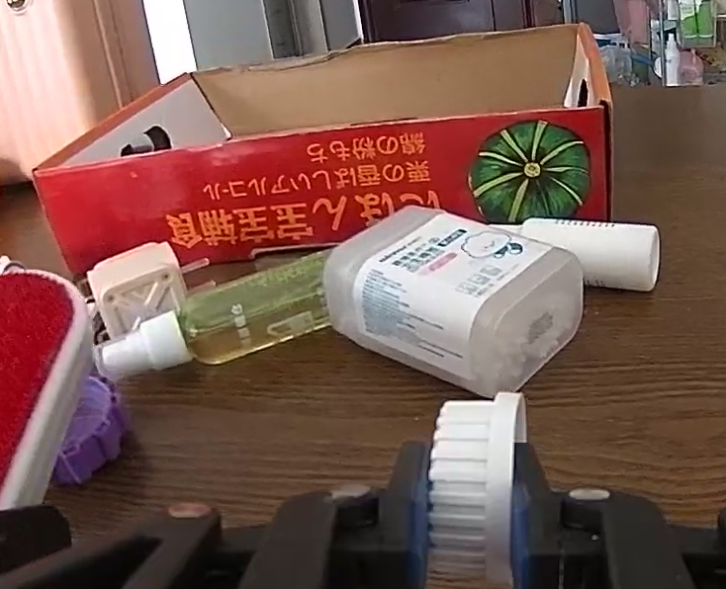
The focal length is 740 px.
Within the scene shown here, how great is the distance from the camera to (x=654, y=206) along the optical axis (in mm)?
381

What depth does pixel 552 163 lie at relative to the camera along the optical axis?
0.34m

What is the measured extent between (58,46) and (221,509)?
473 millimetres

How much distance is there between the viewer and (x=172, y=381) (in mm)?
317

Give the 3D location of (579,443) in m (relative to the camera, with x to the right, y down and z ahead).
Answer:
(0.072, 0.050, 0.237)

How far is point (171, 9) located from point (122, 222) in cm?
266.9

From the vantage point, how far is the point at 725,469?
21.0 centimetres

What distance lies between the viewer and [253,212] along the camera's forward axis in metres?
0.39

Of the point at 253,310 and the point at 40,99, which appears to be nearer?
the point at 253,310

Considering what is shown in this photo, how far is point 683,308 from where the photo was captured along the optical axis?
29.2cm

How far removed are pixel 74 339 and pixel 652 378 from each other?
7.95 inches

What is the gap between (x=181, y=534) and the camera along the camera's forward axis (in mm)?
84

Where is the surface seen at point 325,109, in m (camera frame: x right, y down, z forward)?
(-0.032, -0.150, 0.588)

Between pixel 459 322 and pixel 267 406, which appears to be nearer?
pixel 459 322

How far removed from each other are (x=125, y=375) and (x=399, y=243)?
0.13 m

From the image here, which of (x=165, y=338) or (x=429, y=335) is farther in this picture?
(x=165, y=338)

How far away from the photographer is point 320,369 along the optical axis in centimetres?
30.4

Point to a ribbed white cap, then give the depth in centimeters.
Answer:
(473, 488), 11.9 centimeters
